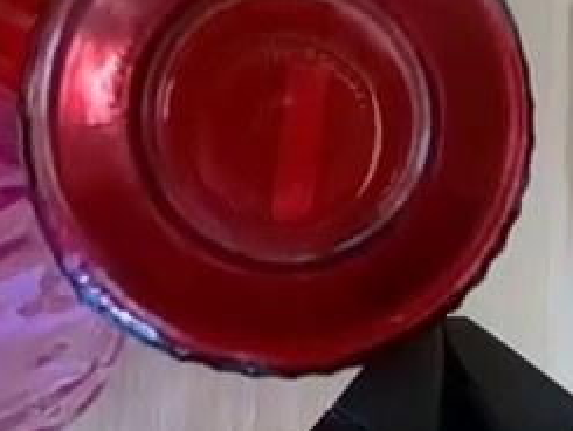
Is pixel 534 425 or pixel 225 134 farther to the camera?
pixel 225 134

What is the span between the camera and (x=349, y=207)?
9.0cm

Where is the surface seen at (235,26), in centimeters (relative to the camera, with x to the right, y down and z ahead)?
(-0.6, -2.2, 9.0)

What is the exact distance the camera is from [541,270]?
0.763 ft

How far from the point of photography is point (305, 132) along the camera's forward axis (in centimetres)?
9.0

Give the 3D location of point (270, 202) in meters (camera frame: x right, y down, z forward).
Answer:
(-0.002, -0.002, 0.090)

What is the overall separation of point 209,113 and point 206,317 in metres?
0.024

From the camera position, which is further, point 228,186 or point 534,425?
point 228,186

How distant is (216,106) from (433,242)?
30 millimetres

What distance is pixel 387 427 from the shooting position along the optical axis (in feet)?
0.229

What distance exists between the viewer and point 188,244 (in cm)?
9.1

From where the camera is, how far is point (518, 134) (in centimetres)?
9.0

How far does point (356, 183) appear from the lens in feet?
0.295

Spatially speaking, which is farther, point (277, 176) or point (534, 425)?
point (277, 176)

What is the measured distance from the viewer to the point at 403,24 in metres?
0.089

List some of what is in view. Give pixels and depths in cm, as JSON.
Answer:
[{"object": "red vase", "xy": [274, 113], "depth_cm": 9.0}]

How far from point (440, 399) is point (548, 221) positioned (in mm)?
168

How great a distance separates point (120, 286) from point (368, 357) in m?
0.030
